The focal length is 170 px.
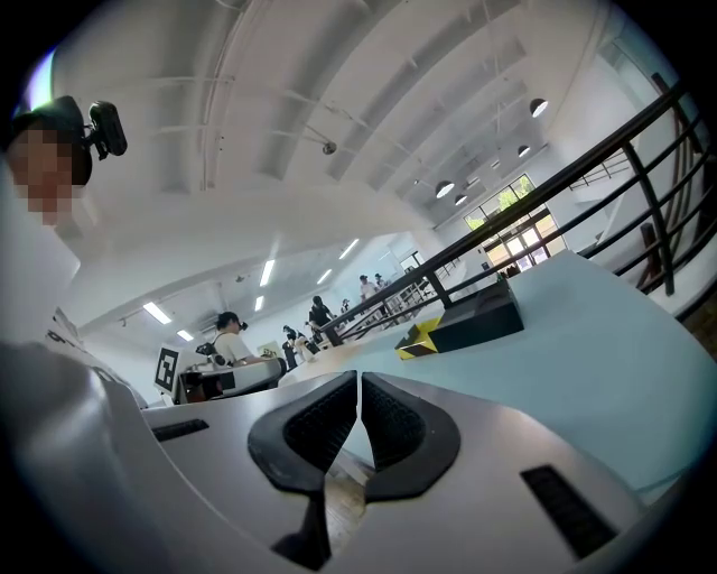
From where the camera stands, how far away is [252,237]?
1953 mm

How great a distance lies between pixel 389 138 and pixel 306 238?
118.20 inches

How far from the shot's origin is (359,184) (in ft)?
13.41

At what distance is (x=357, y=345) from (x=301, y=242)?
6.161 feet

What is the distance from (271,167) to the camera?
7.472 feet

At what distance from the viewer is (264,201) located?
2237mm

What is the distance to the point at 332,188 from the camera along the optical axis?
3376mm

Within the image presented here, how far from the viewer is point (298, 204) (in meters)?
2.65

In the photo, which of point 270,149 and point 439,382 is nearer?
point 439,382

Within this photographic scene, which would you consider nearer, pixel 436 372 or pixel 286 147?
pixel 436 372

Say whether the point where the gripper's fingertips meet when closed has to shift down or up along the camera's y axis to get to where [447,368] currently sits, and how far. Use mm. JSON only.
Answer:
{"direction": "down", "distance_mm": 148}

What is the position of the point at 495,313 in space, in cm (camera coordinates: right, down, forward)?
(32.0, 5.6, 33.7)

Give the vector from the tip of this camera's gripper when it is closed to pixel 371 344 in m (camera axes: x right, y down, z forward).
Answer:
(0.079, 0.305, 0.961)

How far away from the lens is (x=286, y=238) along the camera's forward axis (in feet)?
7.51

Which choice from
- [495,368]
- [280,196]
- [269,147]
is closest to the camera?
[495,368]

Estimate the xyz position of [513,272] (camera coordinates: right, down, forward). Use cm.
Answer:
(649.2, -70.2, 571.7)

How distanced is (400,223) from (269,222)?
12.568ft

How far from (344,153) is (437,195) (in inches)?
90.30

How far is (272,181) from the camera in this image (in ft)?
7.97

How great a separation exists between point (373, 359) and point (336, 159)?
12.516ft

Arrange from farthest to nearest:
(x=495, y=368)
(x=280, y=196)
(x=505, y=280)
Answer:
(x=280, y=196)
(x=505, y=280)
(x=495, y=368)

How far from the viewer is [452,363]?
0.39m

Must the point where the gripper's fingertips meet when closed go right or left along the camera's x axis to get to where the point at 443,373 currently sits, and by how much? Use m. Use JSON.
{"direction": "right", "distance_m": 0.214}

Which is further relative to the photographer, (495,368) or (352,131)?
(352,131)

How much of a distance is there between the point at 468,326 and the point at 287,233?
2.54 meters

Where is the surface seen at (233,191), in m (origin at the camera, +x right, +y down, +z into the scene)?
(-1.852, -1.440, 1.934)

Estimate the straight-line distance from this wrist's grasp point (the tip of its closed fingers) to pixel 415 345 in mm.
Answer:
478
